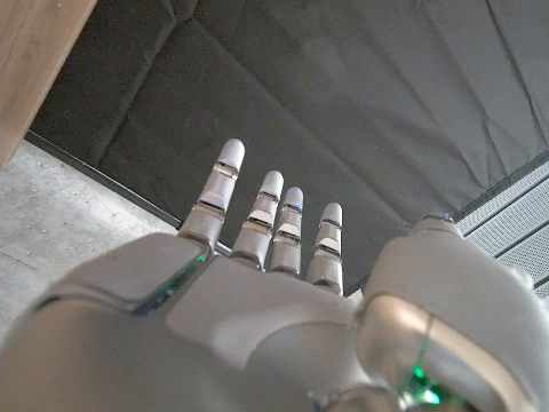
Of the point at (x=477, y=239) and the point at (x=42, y=76), which sits deeper in the scene? Use a full sentence.
Of the point at (x=477, y=239) and the point at (x=42, y=76), the one sitting further away is the point at (x=477, y=239).
Give me the depth of the point at (x=516, y=117). Use a full sentence.
The z-distance from the camera to the point at (x=516, y=117) is 51.3 cm.
Tell me if the point at (x=431, y=195) is nearer to the camera than 42 cm.
Nope
Is the point at (x=81, y=259) less than 30 cm from the camera?
Nope
Please estimate how far the point at (x=81, y=259) lies from the point at (x=431, y=195). Use a full sentence.
A string stretched from the point at (x=81, y=259) to the point at (x=431, y=195) would measure 81.1 cm.
What's the depth of the point at (x=162, y=171) in this frame? Use a full sentence.
The point at (x=162, y=171) has a depth from the camera of 63.0 cm.
Guess how far the point at (x=520, y=97) is from the lens. Use a full sentence.
The point at (x=520, y=97) has a depth from the camera of 49.3 cm.
Tell me the distance between the point at (x=162, y=171) and the point at (x=516, y=117). Use a full sentence.
The Euclidean distance from the point at (x=162, y=171) to the point at (x=516, y=117) measures 81.3 cm.
